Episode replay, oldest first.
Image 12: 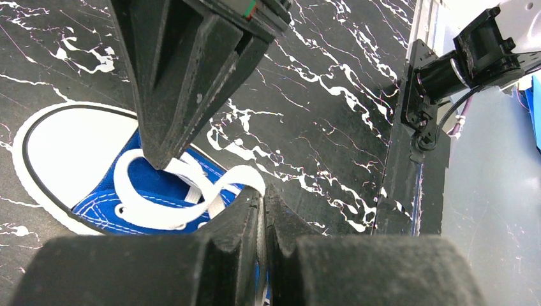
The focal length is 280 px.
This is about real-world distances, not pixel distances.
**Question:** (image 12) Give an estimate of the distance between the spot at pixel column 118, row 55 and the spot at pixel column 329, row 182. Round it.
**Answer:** 24 cm

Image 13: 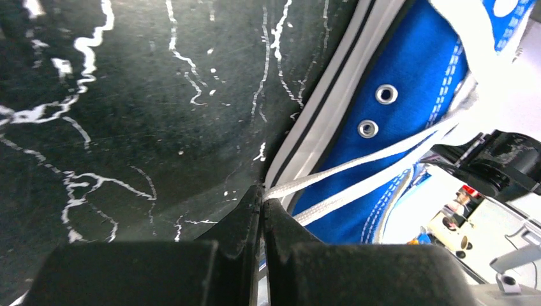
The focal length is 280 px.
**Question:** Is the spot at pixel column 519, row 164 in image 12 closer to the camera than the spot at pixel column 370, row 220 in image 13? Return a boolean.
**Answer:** False

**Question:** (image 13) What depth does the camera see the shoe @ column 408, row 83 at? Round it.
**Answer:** 12 cm

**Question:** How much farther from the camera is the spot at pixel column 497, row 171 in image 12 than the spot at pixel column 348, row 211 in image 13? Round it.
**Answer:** 37 cm

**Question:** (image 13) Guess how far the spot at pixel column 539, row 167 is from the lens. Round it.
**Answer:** 34 cm

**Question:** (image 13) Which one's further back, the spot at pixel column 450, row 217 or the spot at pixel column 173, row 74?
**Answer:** The spot at pixel column 450, row 217

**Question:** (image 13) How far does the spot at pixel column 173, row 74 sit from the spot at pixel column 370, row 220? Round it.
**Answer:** 12 cm

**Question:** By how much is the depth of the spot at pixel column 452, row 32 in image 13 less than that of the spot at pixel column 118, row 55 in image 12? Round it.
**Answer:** 12 cm

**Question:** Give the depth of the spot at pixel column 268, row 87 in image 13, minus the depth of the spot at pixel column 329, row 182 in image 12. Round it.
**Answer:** -18 cm

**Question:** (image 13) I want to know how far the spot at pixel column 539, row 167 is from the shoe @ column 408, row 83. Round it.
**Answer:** 37 cm

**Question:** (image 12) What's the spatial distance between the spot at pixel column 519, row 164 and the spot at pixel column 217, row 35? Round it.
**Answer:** 73 cm

